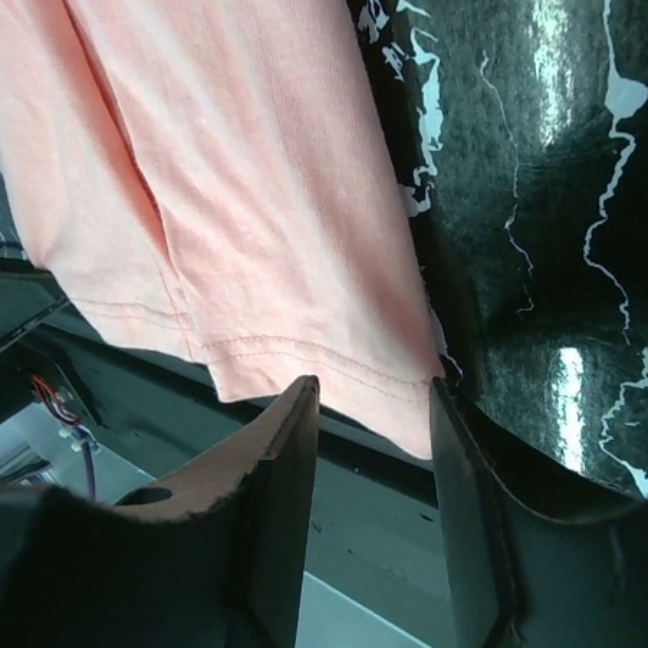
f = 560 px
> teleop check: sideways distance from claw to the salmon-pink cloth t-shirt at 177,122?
Should be 0.056 m to the left.
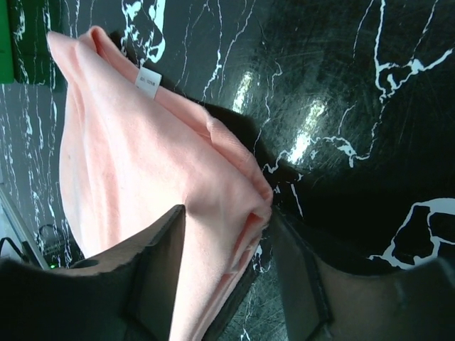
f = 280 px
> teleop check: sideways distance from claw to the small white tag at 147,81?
Should be 0.057 m to the left.
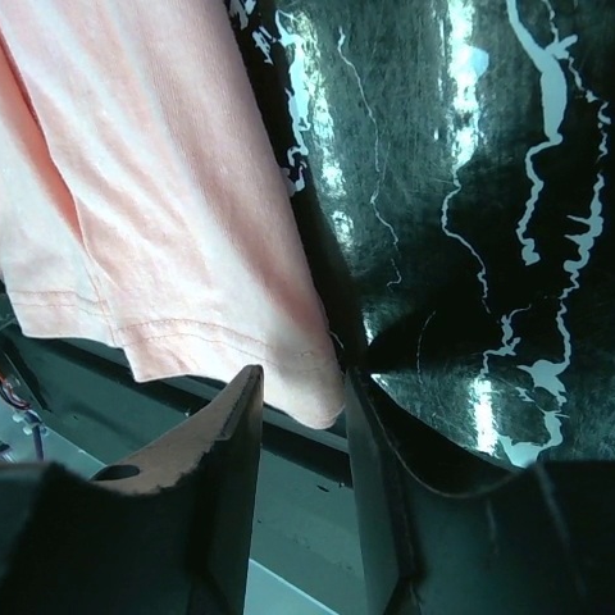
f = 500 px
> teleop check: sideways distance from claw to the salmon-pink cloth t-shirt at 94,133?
Should be 0.067 m to the left.
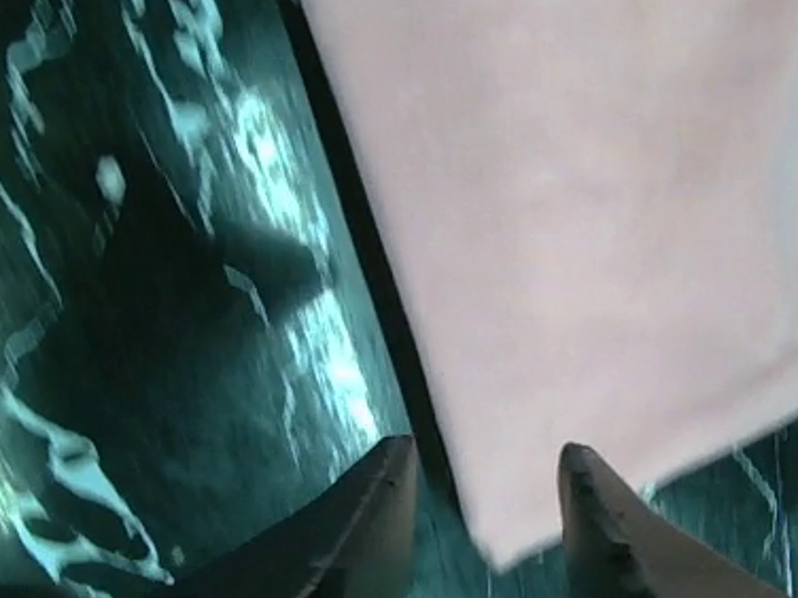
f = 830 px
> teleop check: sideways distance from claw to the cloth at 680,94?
Should be 0.053 m to the right.
